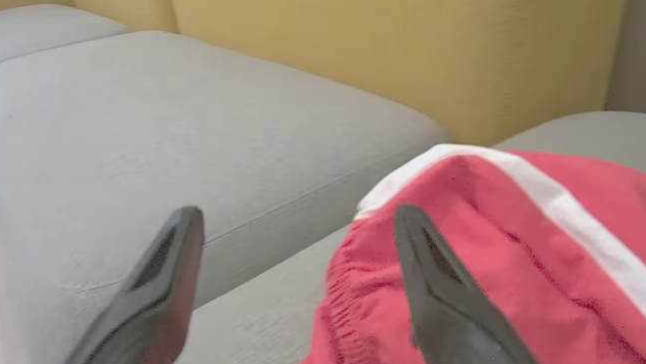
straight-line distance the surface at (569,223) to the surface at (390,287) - 75 millimeters.
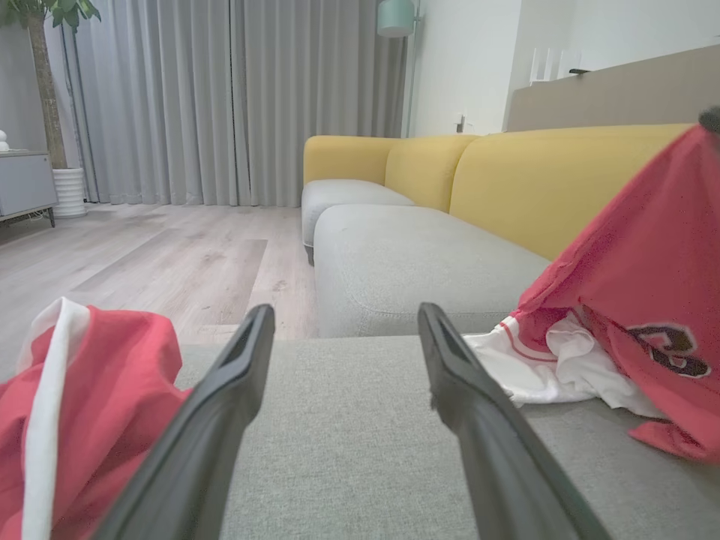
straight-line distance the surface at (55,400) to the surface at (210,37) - 3694 millimeters.
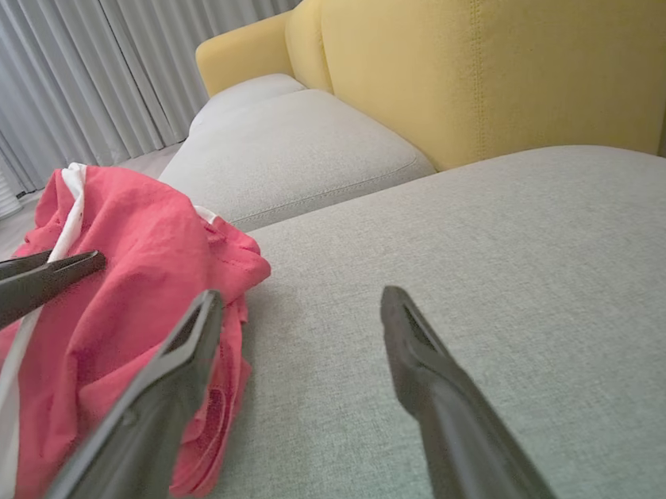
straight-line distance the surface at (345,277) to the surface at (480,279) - 91 millimeters.
